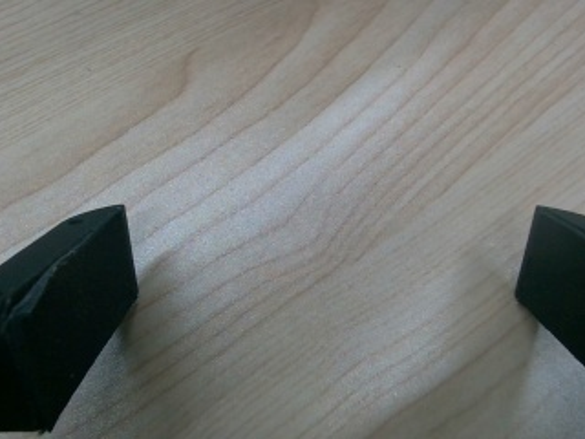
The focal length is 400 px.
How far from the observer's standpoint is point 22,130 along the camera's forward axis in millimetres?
127

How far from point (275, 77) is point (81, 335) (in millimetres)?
101

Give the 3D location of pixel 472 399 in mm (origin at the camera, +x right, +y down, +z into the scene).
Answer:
(44, 44, 96)

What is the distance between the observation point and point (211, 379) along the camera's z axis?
0.098m

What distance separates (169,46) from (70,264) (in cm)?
10.3

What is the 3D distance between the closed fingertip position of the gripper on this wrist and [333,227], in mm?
3

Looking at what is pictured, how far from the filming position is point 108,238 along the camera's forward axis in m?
0.079

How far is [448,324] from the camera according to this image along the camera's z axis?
0.103 m

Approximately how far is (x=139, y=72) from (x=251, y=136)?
0.048 metres

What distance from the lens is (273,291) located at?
0.107m

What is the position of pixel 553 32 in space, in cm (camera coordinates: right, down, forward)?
(9.7, -7.0, 14.7)

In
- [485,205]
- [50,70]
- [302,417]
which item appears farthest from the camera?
[50,70]

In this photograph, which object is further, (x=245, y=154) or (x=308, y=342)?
(x=245, y=154)

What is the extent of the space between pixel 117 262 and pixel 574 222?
0.302ft

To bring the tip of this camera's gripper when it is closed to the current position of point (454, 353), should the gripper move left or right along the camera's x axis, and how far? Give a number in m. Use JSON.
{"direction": "right", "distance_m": 0.031}

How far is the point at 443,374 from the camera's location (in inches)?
3.87

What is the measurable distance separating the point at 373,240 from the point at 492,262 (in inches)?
1.32

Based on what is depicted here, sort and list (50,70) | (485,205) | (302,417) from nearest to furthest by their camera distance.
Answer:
(302,417), (485,205), (50,70)

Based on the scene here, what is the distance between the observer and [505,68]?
0.139 metres

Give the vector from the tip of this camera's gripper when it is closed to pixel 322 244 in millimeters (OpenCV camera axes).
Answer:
(-1, 5, 1)

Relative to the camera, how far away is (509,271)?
109mm

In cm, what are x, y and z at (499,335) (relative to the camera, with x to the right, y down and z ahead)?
(5.4, 3.0, 10.2)

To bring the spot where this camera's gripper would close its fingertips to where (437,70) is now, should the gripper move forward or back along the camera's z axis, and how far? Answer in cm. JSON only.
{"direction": "forward", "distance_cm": 2.7}

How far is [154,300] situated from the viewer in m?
0.105

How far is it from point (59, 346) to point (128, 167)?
6.9 cm

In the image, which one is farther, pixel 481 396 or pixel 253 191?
pixel 253 191

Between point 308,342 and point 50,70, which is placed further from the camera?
point 50,70
